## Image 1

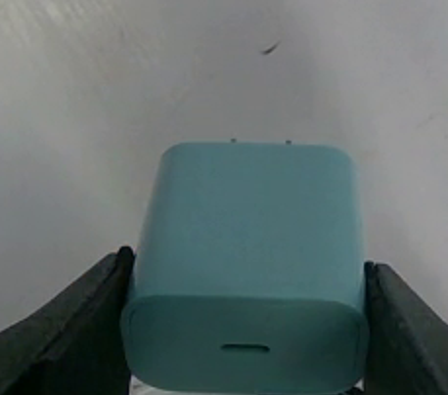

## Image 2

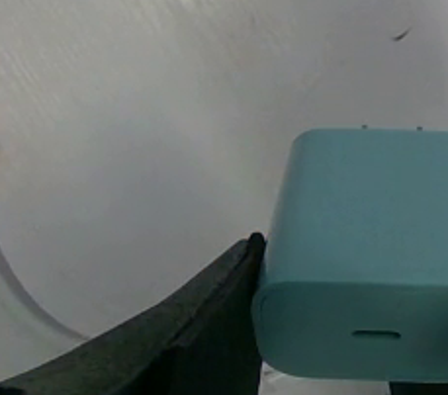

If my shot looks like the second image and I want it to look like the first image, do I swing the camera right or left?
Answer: right
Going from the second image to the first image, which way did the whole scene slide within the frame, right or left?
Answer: left
